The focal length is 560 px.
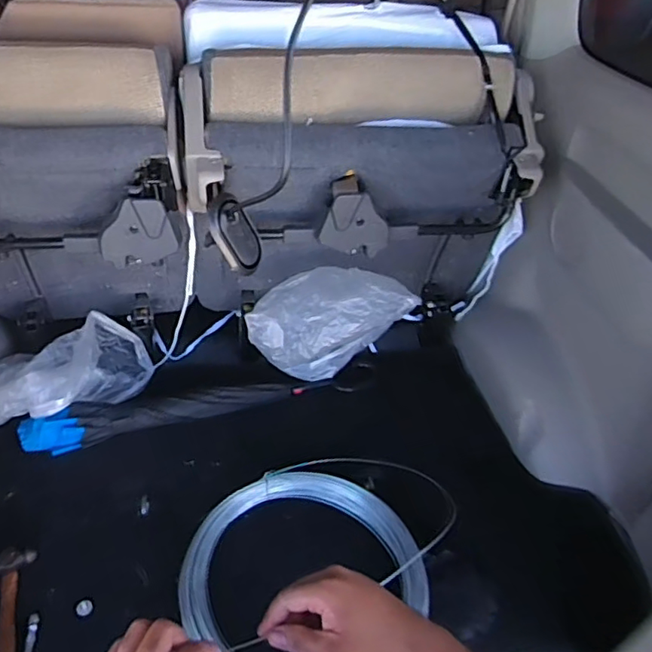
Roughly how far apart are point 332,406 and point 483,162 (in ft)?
2.03

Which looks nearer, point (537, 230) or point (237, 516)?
point (237, 516)

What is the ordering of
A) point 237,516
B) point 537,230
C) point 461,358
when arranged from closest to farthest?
point 237,516 < point 537,230 < point 461,358

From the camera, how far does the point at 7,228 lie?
106.6 centimetres

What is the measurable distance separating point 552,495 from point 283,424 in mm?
601

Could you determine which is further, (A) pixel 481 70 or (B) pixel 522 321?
(B) pixel 522 321

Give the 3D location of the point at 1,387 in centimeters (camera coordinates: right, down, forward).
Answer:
(-67.9, 12.8, 113.4)

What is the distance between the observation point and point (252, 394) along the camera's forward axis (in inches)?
50.46

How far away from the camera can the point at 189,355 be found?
142.6 centimetres

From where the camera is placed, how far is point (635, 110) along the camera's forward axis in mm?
1052

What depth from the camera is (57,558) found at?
99.5 cm

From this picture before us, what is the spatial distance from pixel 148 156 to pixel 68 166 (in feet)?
0.49

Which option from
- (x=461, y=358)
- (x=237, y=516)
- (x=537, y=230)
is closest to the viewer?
(x=237, y=516)

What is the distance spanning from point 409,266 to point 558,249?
33.9 cm

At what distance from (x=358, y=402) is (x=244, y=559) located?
460 millimetres

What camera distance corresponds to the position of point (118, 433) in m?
1.18

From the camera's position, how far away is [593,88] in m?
1.15

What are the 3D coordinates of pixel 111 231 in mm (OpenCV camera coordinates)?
(-405, -177, 1032)

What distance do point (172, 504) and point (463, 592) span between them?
0.56m

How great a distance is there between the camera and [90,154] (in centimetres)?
100.9

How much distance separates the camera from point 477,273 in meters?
1.51

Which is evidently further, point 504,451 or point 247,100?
point 504,451

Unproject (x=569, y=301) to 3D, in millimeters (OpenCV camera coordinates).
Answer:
(504, -52, 1211)
